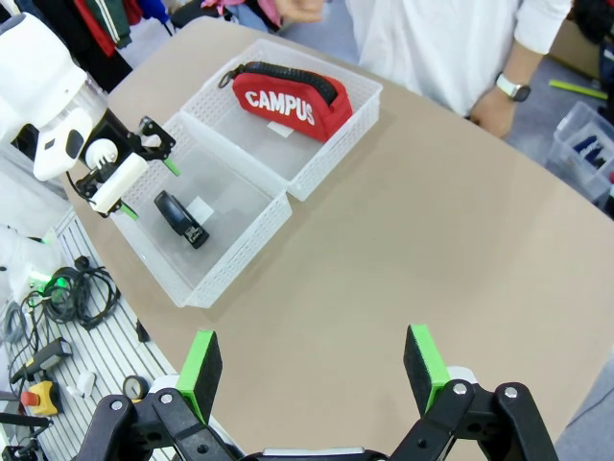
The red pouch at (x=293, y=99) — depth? Roughly 52.8cm.
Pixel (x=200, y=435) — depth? Roughly 7.7cm.
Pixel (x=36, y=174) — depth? Roughly 30.7cm.
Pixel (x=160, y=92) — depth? Roughly 73.5cm.
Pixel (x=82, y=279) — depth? Roughly 73.2cm.
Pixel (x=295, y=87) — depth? Roughly 49.7cm.
